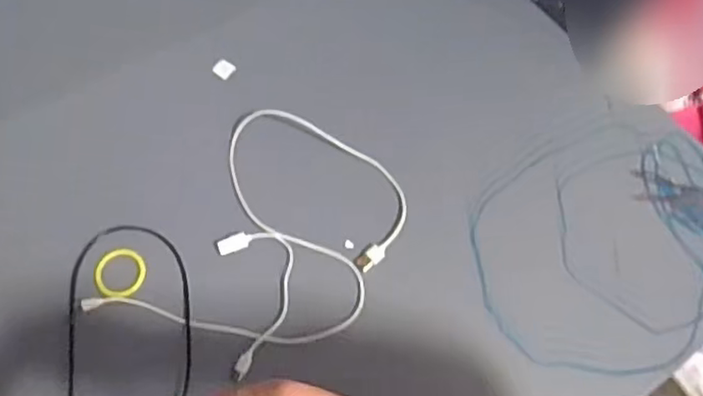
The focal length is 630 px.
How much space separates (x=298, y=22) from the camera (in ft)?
2.28

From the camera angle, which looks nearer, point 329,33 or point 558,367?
point 558,367

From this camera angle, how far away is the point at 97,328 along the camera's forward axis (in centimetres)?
55.7

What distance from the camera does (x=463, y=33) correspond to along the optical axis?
28.73 inches

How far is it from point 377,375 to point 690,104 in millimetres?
602

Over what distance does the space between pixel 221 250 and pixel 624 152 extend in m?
0.41

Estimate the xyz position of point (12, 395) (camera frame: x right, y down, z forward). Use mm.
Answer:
(-276, 160, 507)

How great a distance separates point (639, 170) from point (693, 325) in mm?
149

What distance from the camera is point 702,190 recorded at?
65.6 centimetres

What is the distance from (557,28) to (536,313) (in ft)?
1.05

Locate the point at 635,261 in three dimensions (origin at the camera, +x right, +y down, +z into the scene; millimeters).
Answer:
(258, 55, 617)

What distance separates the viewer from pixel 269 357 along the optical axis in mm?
535

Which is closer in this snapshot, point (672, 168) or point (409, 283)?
point (409, 283)

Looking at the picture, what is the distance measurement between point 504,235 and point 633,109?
8.61 inches

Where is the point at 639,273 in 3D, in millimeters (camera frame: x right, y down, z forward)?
(260, 65, 613)

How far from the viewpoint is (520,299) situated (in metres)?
0.59

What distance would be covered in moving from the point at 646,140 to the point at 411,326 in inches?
12.60

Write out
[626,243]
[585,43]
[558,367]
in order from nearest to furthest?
[558,367]
[626,243]
[585,43]

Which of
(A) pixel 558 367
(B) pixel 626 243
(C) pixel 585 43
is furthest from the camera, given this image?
(C) pixel 585 43

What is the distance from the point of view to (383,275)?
0.58 metres

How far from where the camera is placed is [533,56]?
2.343ft

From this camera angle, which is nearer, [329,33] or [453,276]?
[453,276]

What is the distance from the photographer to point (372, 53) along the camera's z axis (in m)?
0.72
